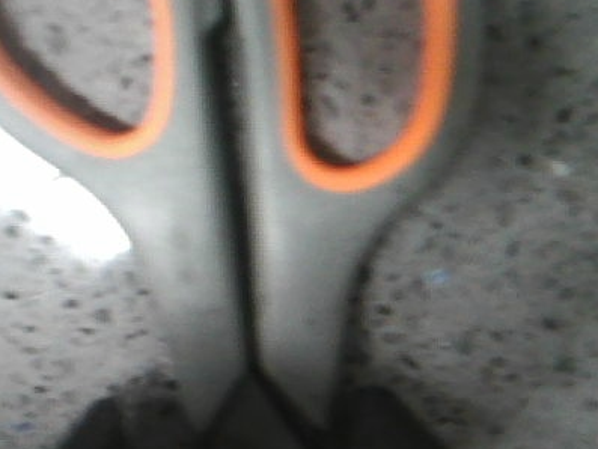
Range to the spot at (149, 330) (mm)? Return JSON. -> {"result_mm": 119}
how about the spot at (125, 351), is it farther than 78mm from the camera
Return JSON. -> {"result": true}
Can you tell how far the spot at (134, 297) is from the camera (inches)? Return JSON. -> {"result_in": 4.6}
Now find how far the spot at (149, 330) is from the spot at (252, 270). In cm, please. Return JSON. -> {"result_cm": 2.2}
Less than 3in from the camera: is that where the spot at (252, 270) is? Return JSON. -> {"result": false}
